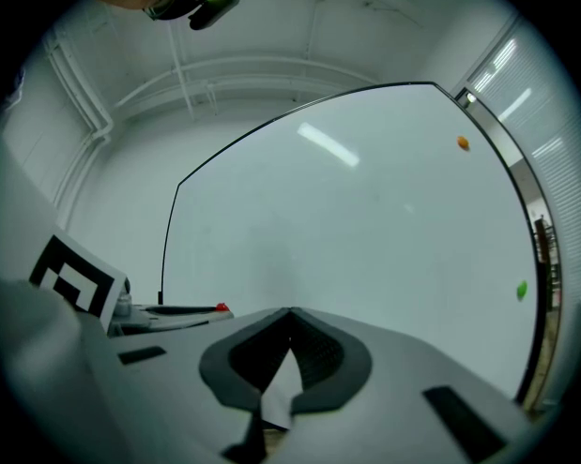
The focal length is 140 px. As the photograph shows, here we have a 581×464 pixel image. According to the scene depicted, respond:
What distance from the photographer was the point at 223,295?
12.13 inches

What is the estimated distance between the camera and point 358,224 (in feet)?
0.724

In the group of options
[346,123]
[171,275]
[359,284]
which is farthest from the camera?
[171,275]

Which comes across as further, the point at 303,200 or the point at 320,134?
the point at 320,134

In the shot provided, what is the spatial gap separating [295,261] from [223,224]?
235 millimetres

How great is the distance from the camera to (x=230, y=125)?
4.247ft

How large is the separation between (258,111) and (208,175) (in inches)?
63.52

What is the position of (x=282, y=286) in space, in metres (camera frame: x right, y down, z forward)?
(-0.014, 0.101, 0.251)

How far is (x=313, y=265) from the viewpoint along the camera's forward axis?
23.6 cm

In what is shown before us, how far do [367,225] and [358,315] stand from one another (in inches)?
5.65

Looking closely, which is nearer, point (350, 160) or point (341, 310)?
point (341, 310)

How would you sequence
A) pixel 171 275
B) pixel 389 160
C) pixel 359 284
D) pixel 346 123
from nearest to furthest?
pixel 359 284 < pixel 389 160 < pixel 346 123 < pixel 171 275

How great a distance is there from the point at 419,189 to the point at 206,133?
1.809m

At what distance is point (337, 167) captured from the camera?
26.3cm

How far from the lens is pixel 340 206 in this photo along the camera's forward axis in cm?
24.2

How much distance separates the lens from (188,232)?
1.488 feet

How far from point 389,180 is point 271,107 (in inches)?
81.07

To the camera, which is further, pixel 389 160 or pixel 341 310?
pixel 389 160

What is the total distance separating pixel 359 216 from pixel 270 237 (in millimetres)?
175

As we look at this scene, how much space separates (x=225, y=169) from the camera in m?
0.439

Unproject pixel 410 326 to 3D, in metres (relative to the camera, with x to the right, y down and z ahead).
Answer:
(0.177, 0.139, 0.145)

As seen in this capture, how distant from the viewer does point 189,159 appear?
1.091 metres

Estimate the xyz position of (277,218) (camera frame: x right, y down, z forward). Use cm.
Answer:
(-2.7, -2.7, 29.4)
